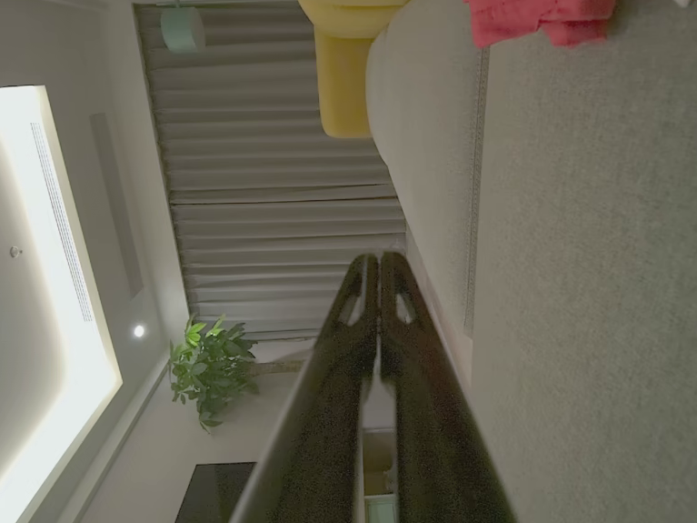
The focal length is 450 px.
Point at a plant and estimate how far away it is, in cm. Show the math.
Position in the image: (211, 360)
Edges: (210, 329), (218, 425)
Apparent span = sqrt((218 - 210)^2 + (425 - 329)^2) = 96 px
Physical span: about 71.1 cm
Depth = focal length * physical span / apparent span = 450 * 71.1 / 96 = 333.3 cm
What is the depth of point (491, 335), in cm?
35.3
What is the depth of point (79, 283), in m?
2.933
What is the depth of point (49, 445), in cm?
264.7
